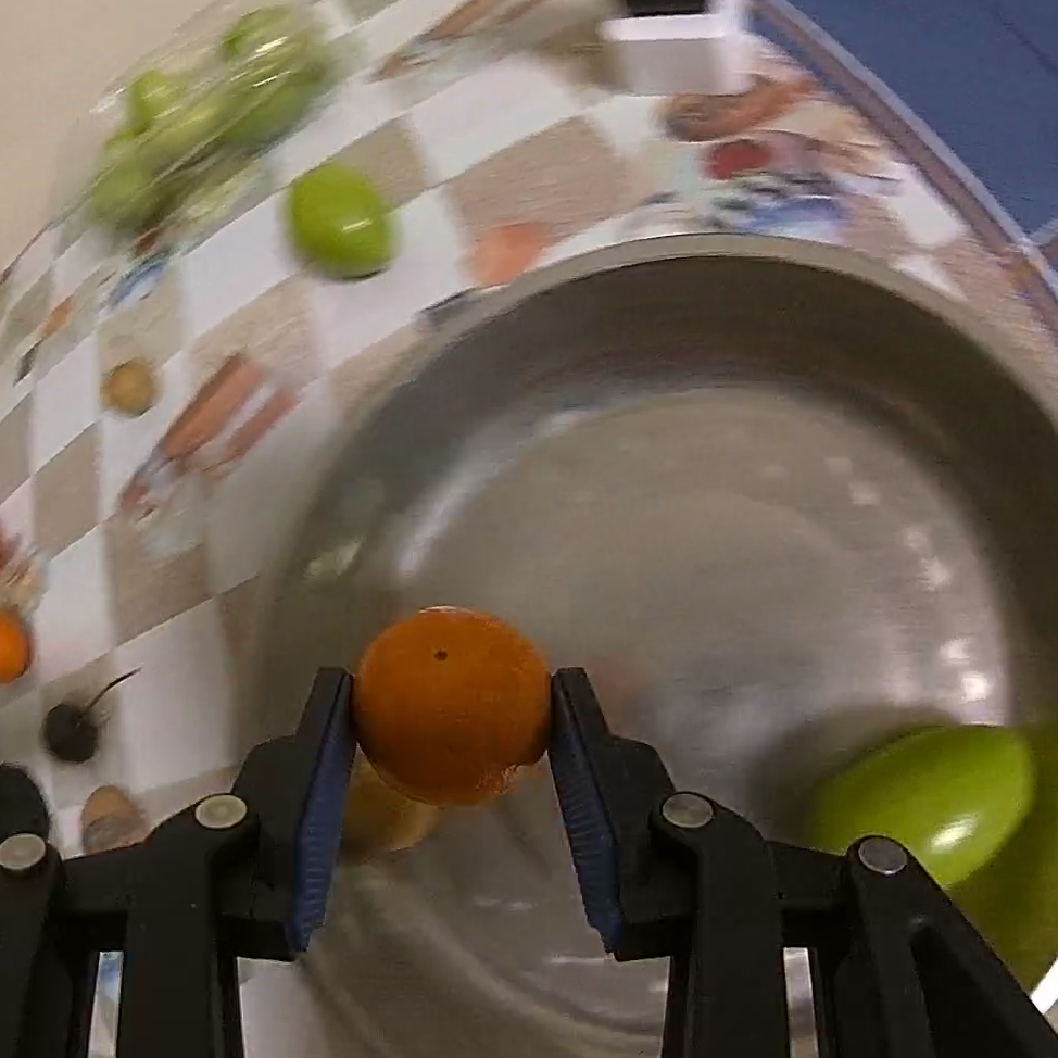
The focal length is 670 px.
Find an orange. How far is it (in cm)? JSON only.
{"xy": [450, 698], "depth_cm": 10.8}
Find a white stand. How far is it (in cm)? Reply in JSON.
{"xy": [655, 51], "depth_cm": 19.1}
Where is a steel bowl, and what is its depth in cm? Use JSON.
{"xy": [758, 482], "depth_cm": 16.2}
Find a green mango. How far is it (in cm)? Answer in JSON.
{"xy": [951, 792], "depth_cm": 9.7}
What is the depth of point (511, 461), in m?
0.193
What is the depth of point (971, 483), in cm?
12.9
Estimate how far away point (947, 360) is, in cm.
12.4
